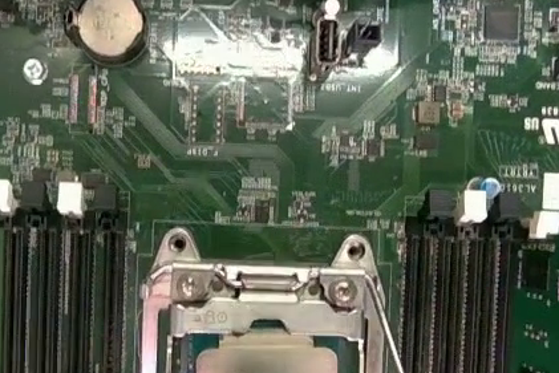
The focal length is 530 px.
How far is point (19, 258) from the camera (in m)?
0.161
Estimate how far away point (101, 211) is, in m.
0.150
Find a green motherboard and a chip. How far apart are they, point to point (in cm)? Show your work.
Green motherboard: at (214, 134), depth ≈ 16.5 cm
Chip: at (501, 15), depth ≈ 16.6 cm
Gap across the image ≈ 9.9 cm
Depth gap = 16.6 − 16.5 = 0.1 cm
Straight-line distance = √(gap across the image² + depth gap²) = √(9.9² + 0.1²) = 9.9 cm
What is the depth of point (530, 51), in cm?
16.6
